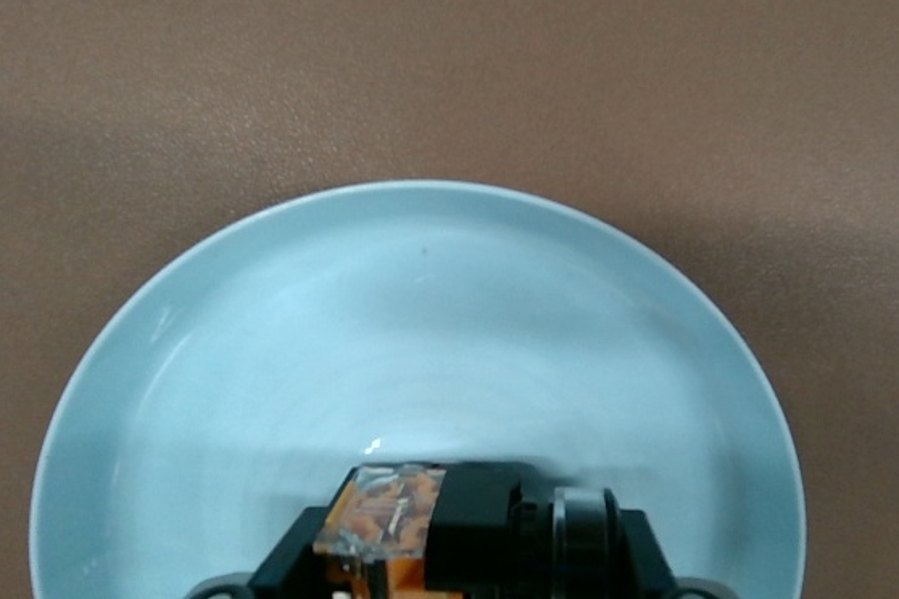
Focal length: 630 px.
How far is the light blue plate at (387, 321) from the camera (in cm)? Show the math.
True size ≈ 16.4 cm
Opposite edges: (62, 400), (778, 404)
Size in the image = √((778 − 62)² + (404 − 400)²) = 716 px
Depth = focal length × true size ÷ size in the image = 630 × 16.4 ÷ 716 = 14.4 cm
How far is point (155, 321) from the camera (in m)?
0.140
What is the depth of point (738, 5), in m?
0.150
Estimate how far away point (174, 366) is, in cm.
14.6
